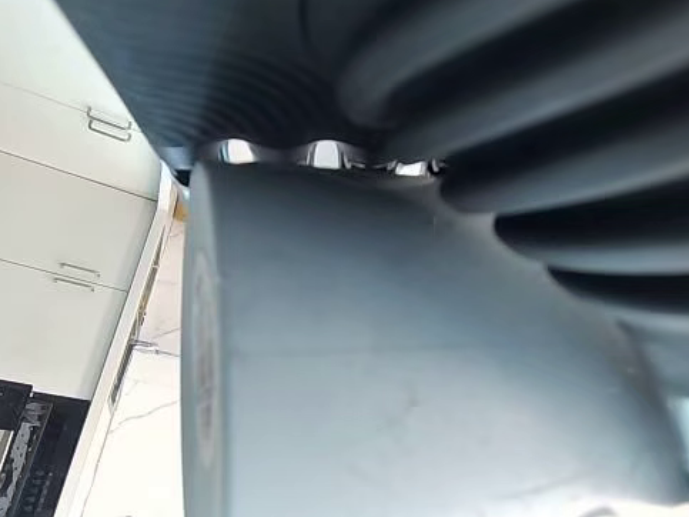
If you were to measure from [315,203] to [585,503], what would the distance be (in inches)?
2.55

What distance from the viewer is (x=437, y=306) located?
7.2 cm

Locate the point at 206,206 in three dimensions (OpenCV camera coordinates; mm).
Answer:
(-24, -9, 75)

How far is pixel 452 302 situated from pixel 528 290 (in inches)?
0.63

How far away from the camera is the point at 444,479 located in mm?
63

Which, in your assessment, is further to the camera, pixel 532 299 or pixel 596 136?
pixel 532 299

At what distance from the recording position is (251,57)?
0.216 ft

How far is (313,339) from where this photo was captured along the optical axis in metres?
0.064

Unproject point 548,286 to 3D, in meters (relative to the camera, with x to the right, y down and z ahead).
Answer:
(0.037, 0.005, 0.079)

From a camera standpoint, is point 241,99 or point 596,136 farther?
point 241,99

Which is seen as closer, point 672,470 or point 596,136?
point 596,136

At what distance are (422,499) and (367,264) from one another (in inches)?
1.38

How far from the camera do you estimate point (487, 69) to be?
0.174 feet

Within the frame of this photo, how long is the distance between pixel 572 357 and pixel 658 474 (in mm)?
23

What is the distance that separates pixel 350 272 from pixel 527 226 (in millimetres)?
28

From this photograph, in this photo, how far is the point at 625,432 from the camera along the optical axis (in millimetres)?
74

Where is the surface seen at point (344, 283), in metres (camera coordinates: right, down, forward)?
(0.000, 0.004, 0.069)

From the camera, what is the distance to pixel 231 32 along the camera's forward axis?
6.2 centimetres

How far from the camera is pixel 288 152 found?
0.276ft

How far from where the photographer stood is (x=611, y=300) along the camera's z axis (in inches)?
2.64
